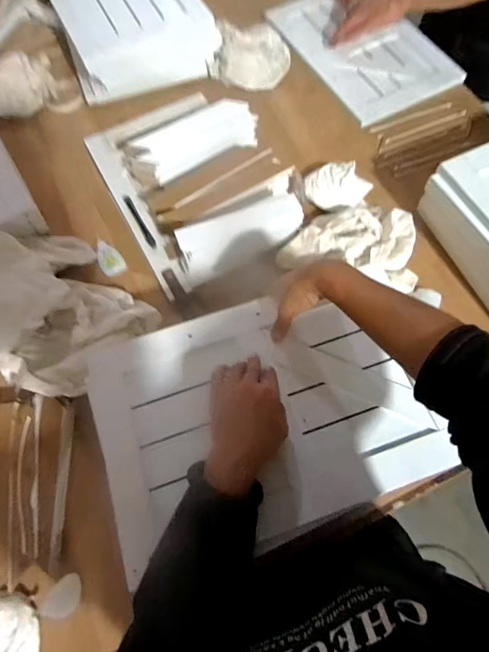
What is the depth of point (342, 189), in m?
0.648
